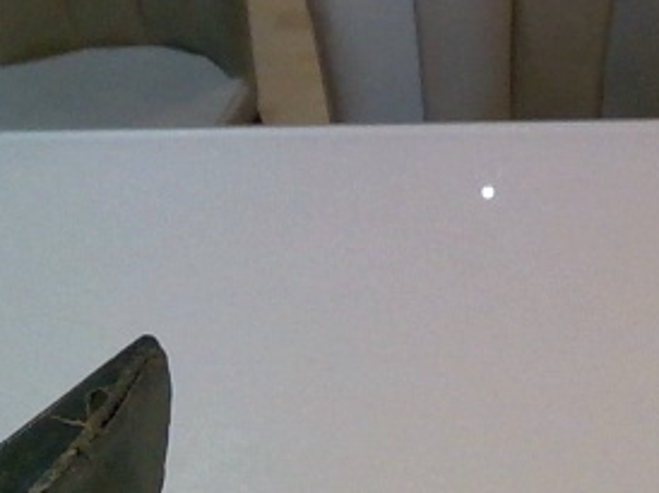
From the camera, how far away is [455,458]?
0.536 metres

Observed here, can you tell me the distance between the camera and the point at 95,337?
0.654 metres

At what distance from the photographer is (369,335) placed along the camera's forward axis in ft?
2.046

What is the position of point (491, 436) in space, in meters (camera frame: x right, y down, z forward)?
(0.092, 0.107, 0.545)

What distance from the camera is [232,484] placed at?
539 millimetres

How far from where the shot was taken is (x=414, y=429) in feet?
1.822

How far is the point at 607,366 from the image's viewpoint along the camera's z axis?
1.891ft

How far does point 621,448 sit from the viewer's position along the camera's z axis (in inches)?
20.67

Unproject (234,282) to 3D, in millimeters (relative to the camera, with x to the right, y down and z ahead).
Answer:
(-63, 24, 683)

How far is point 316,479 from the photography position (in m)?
0.535

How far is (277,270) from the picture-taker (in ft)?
2.262
